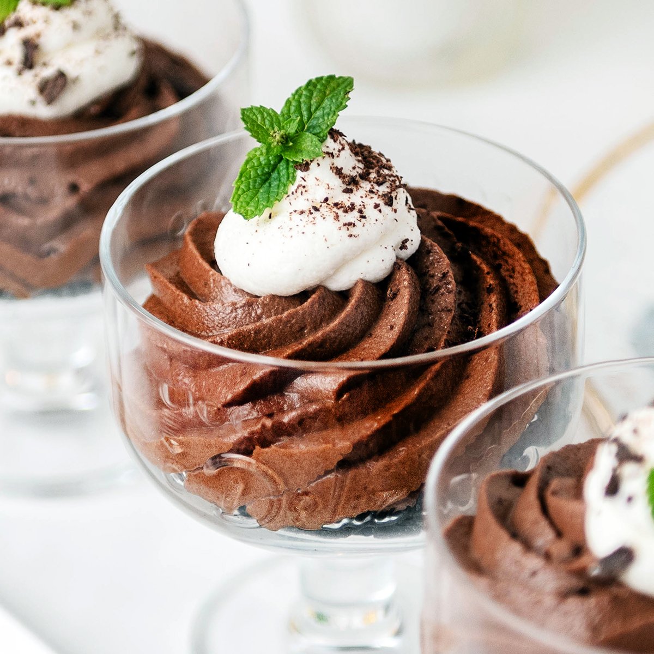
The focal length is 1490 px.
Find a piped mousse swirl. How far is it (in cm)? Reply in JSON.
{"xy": [327, 410], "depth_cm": 24.3}
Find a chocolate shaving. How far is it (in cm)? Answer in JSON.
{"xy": [612, 565], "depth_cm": 21.3}
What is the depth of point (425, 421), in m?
0.248
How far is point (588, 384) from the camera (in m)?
0.243
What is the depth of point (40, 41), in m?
0.334
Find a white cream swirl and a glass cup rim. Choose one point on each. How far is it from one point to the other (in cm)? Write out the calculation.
White cream swirl: at (323, 226), depth ≈ 26.3 cm
Glass cup rim: at (318, 364), depth ≈ 23.7 cm
Offset across the image ≈ 2.4 cm
Depth offset = 26.3 - 23.7 = 2.6 cm
Straight-line distance = sqrt(offset across the image^2 + depth offset^2) = sqrt(2.4^2 + 2.6^2) = 3.5 cm
